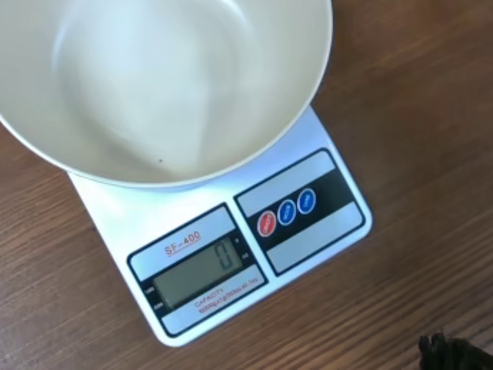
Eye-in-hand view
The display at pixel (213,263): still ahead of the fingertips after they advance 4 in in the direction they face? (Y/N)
Y
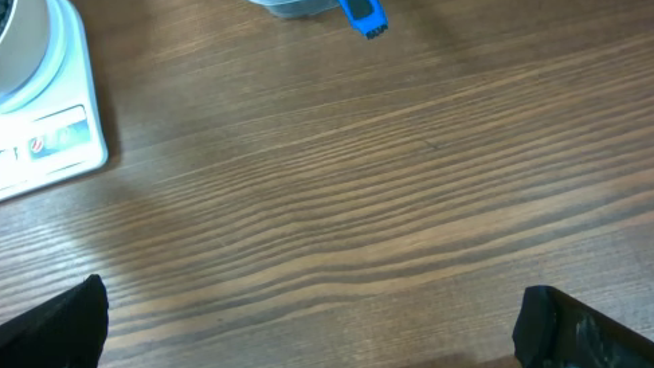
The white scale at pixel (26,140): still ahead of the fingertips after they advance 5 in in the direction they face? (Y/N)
Y
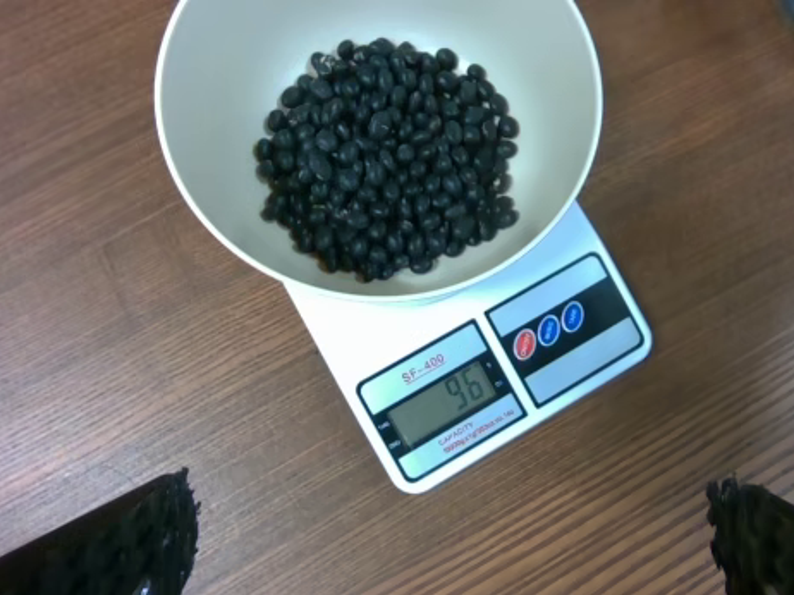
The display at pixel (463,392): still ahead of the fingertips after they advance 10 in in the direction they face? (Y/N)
N
